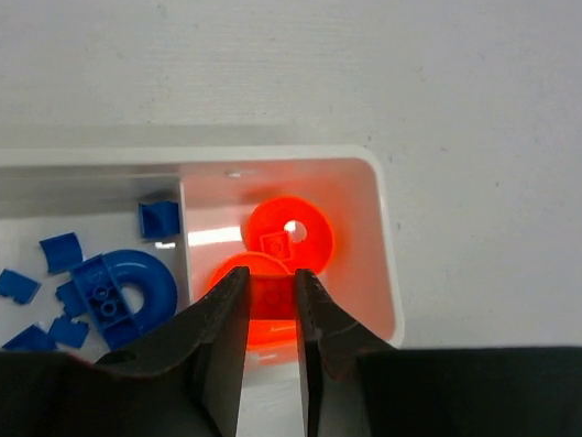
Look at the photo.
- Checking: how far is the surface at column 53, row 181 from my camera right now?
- approx. 17.6 cm
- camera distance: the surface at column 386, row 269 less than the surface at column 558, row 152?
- yes
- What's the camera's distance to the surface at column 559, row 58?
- approx. 33.9 cm
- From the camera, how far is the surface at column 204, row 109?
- approx. 24.7 cm
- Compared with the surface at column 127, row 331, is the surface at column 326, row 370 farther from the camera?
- no
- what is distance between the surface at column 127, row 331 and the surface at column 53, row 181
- approx. 7.4 cm
